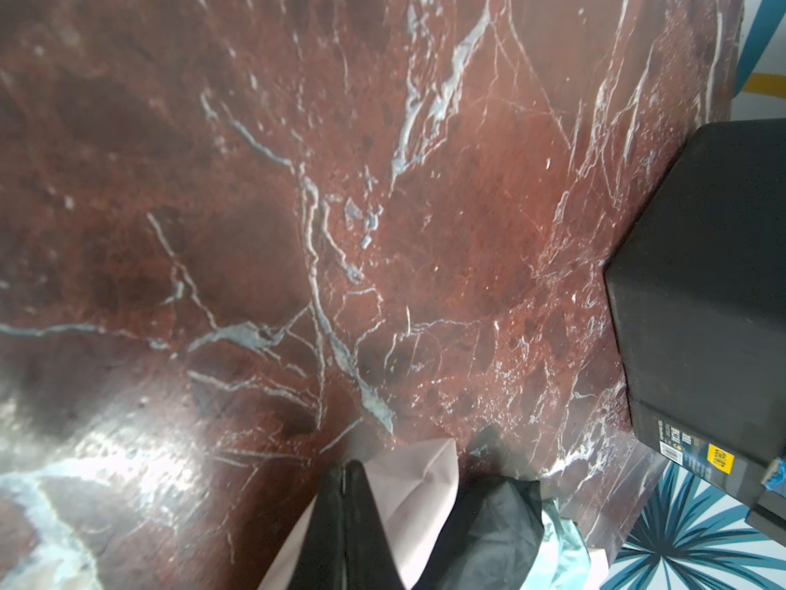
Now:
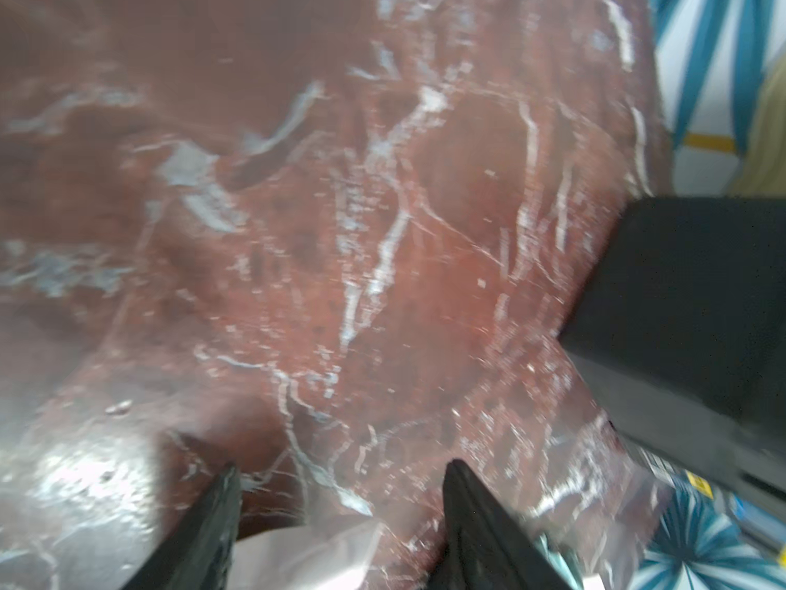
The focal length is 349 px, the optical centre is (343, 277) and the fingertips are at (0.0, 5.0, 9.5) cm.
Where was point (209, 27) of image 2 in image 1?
out of view
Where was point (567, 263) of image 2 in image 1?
[627, 179]
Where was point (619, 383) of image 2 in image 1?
[675, 318]
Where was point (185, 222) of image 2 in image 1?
out of view
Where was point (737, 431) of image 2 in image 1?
out of view
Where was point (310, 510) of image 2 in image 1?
[325, 403]
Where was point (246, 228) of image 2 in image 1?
out of view
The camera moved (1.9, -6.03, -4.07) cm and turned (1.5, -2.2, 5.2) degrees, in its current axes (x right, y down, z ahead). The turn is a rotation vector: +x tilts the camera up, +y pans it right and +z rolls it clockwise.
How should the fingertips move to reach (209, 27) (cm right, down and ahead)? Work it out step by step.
Match in image 1: out of view, so can't triangulate
Depth by eye ≈ 10.8 cm
Right of the camera ≈ -4.1 cm
Down from the camera ≈ -7.3 cm
Offset = (right, down, depth) - fingertips = (-4.1, -7.3, 10.8) - (0.0, 5.0, 9.5) = (-4.1, -12.3, 1.3) cm
Is that point where the fingertips would close? no
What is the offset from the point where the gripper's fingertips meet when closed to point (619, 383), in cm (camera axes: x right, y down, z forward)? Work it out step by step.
Match in image 1: (675, 318)
Lens distortion: small
Corrected for the turn = (675, 318) rotated by (-1.5, 2.2, -5.2) degrees = (705, 297)
Parallax in x = 705 - 619 = 86 px
Pixels from centre = 705 - 343 = 362 px
Depth = (focal length × move right - pixels from centre × move ahead) / parallax = (349 × 1.9 - 362 × (-4.07)) / 86 = (663.1 - (-1473.34)) / 86 = 2136.44 / 86 = 24.8 cm
Right of the camera ≈ 19.7 cm
Down from the camera ≈ 7.1 cm
Offset = (right, down, depth) - fingertips = (19.7, 7.1, 24.8) - (0.0, 5.0, 9.5) = (19.7, 2.1, 15.3) cm
Is that point where the fingertips would close? no
